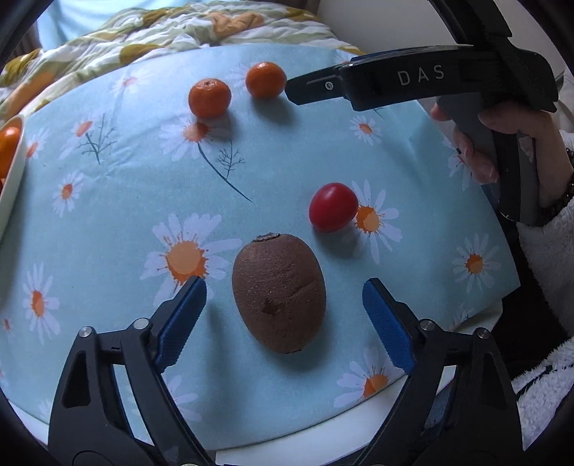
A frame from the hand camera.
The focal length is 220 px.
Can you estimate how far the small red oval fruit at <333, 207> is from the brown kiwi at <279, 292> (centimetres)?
6.4 centimeters
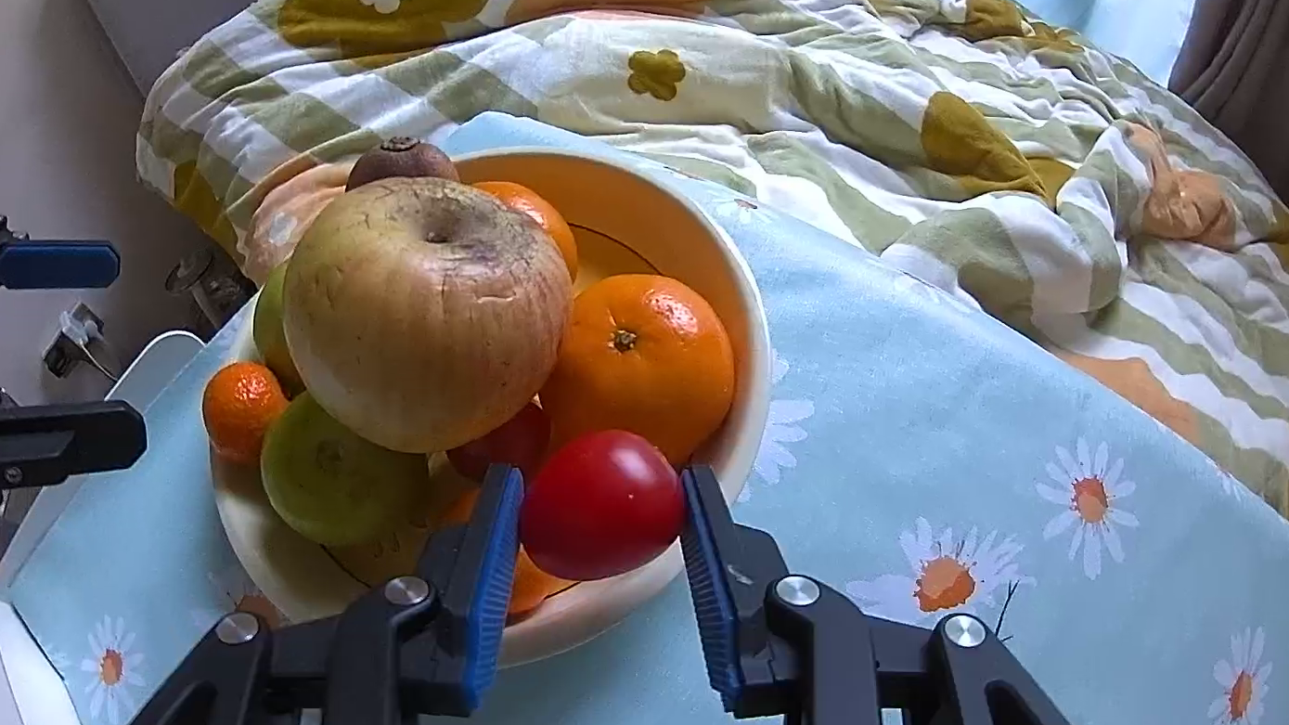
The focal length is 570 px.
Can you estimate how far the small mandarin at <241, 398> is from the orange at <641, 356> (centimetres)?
13.0 centimeters
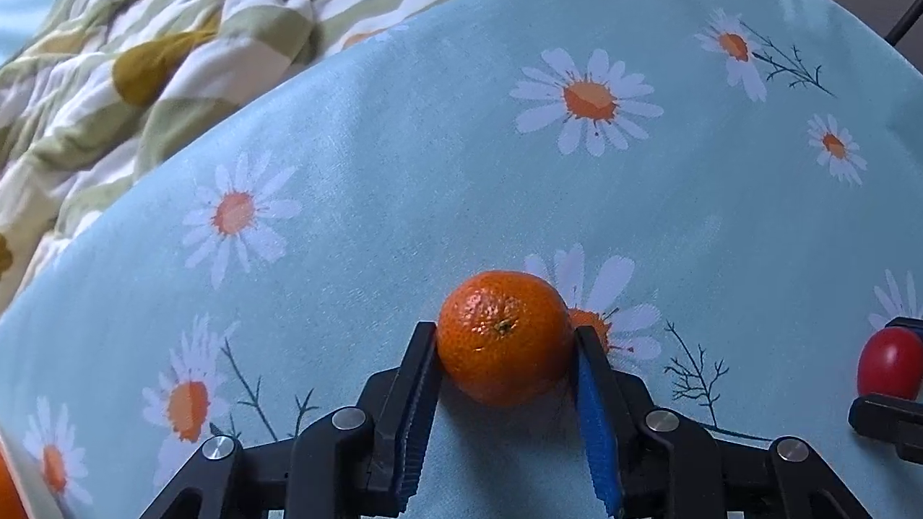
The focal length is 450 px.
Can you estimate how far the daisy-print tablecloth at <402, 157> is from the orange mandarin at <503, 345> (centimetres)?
8.9 centimeters
